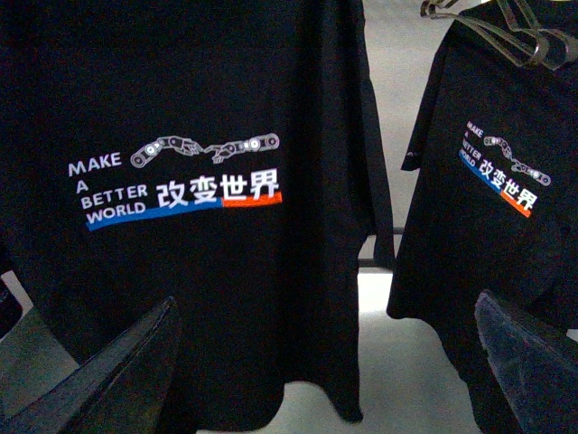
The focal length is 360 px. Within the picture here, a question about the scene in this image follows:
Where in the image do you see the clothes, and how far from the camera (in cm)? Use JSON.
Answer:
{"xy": [181, 109], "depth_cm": 37.3}

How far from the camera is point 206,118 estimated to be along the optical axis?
0.377m

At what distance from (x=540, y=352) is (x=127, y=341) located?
0.297ft

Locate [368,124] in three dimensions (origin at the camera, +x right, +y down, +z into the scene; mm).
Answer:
(80, -99, 368)

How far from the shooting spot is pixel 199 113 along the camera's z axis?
1.230 ft

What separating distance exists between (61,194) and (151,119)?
0.135 meters

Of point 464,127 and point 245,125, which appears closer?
point 245,125

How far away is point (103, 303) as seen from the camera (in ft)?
1.482

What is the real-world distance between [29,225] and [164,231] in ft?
0.467

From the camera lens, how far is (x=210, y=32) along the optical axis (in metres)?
0.348

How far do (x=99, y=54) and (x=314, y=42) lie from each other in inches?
8.22

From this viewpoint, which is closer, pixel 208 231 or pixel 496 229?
pixel 208 231

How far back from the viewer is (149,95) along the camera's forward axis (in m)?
0.365

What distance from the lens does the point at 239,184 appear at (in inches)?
15.93

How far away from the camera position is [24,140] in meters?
0.370

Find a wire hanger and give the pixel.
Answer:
(541, 49)

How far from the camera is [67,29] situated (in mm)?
332

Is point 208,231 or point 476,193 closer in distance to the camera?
point 208,231

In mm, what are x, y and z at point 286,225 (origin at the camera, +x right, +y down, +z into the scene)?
(-3, 5, 443)
